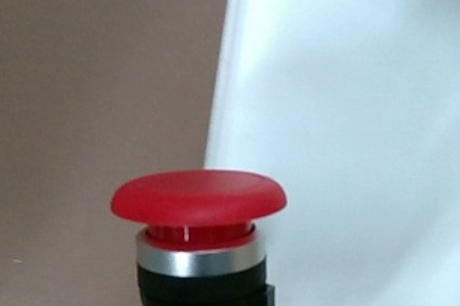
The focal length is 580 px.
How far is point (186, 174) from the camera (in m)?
0.141
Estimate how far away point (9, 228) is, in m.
0.358
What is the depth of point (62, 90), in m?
0.337
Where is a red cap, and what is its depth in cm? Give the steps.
Position in the image: (191, 209)
Opposite edges: (111, 210), (279, 210)
Size in pixels = 279 − 111 = 168 px
Actual size ≈ 3.7 cm
Distance = focal length × actual size ÷ size in pixels = 580 × 3.7 ÷ 168 = 12.8 cm
